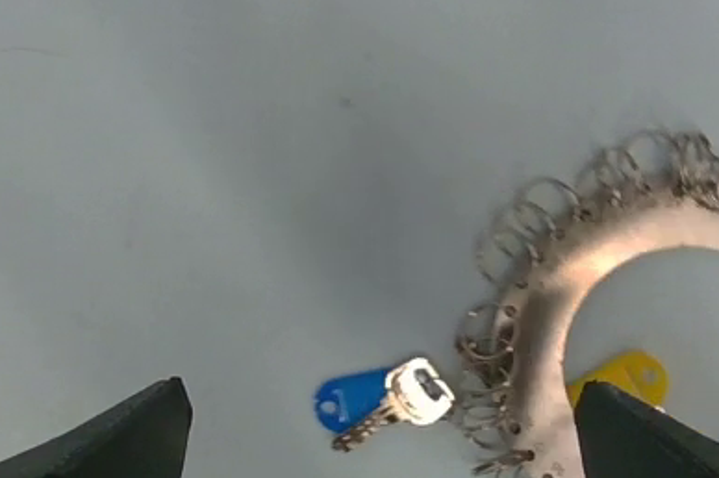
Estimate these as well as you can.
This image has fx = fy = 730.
If the image's left-right axis were reversed, which side of the yellow tag near (632, 371) would the blue tag near (345, 399) be on: right or left?

right

To stop the yellow tag near (632, 371) from being pushed sideways into the blue tag near (345, 399), which side of the yellow tag near (632, 371) should a stopper go on, right or left, as the camera sees it?

left

